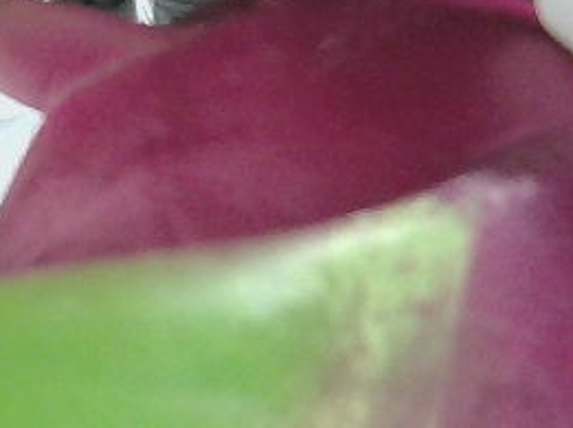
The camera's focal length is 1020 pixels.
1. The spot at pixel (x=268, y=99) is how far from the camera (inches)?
The estimated depth of the spot at pixel (x=268, y=99) from the camera is 3.7 inches.
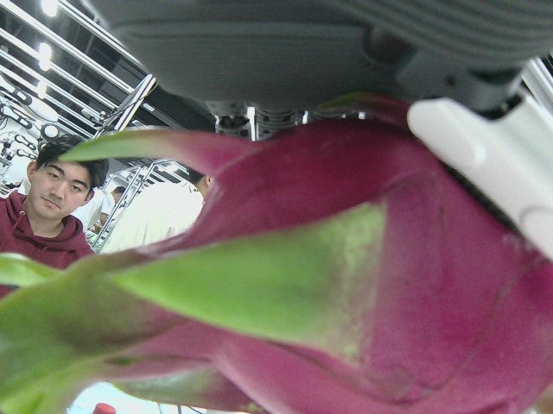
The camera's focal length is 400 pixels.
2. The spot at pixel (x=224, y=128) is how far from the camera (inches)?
The estimated depth of the spot at pixel (x=224, y=128) from the camera is 5.4 inches.
